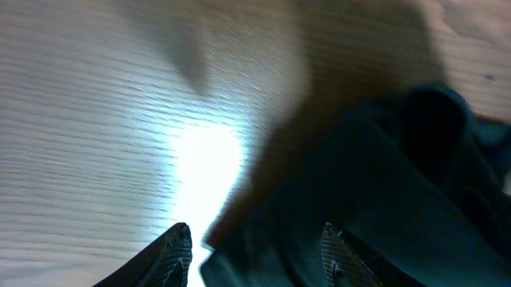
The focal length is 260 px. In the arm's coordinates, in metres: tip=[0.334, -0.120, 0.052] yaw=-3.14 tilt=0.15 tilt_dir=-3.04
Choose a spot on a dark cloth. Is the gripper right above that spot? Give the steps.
Dark cloth: at (398, 178)
Going straight down, the gripper lands at: (240, 155)
Offset right in the picture ~ 0.079 m
Offset up in the picture ~ 0.000 m
Picture right, in the arm's axes = (cos(yaw), sin(yaw)) = (cos(-3.14), sin(-3.14)) = (-1.000, -0.002)
Picture up, in the arm's axes = (-sin(yaw), cos(yaw)) = (0.002, -1.000)
Move = offset right * picture right + offset up * picture up = 0.079 * (-1.000, -0.002) + 0.000 * (0.002, -1.000) = (-0.079, 0.000) m
Target = tip + move = (0.334, -0.120) + (-0.079, 0.000) = (0.255, -0.120) m
Length of the move = sqrt((-0.079)**2 + 0.000**2) = 0.079 m
Lined up (within 0.02 m)? 0.079 >= 0.02, so no
